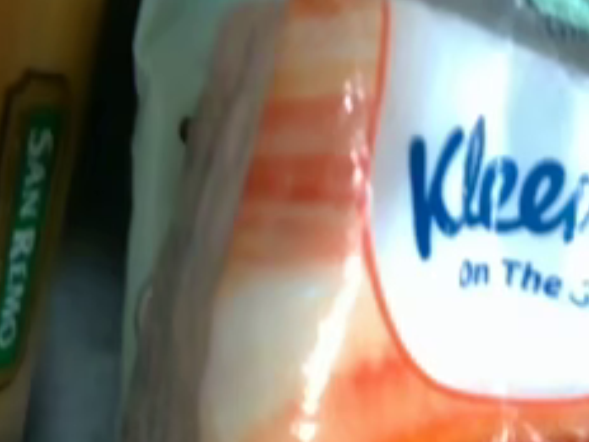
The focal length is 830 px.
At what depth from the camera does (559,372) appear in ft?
0.235

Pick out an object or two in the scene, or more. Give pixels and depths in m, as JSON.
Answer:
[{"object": "Kleenex pack", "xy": [481, 369], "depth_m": 0.070}]

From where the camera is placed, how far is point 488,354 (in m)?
0.071

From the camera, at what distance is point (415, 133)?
66 millimetres

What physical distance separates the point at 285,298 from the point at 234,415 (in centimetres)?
1.0

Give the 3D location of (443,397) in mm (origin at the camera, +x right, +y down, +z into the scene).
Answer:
(13, 15, 70)

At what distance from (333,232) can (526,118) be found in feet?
0.061

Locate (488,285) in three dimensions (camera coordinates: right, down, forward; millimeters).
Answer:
(17, 6, 70)

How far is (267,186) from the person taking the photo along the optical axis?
2.62 inches

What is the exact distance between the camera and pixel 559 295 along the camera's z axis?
7.1cm

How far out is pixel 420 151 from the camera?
0.066 meters

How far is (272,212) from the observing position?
0.066m

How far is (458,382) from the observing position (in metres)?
0.070
